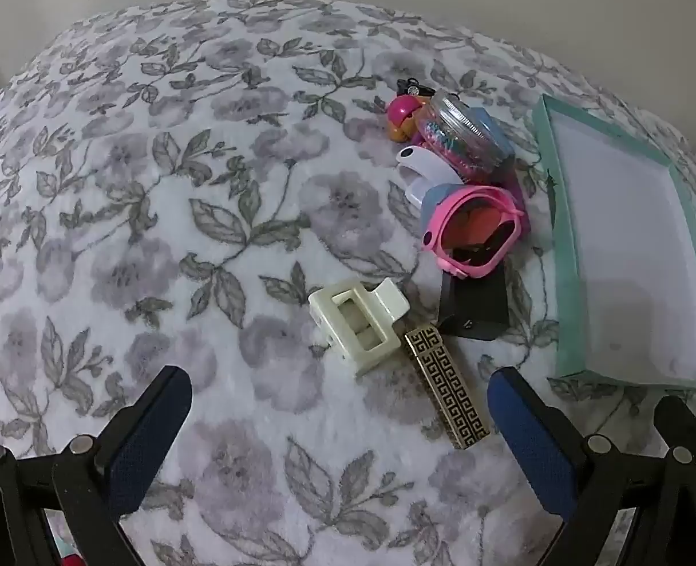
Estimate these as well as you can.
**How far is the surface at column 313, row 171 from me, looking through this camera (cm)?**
~26.9 cm

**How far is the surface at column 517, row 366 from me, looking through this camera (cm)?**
~21.9 cm

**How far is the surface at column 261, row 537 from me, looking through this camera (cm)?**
~16.5 cm

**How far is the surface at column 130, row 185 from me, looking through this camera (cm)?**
~25.4 cm

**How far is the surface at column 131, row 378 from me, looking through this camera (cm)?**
~19.5 cm

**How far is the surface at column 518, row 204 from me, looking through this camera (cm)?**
~26.4 cm

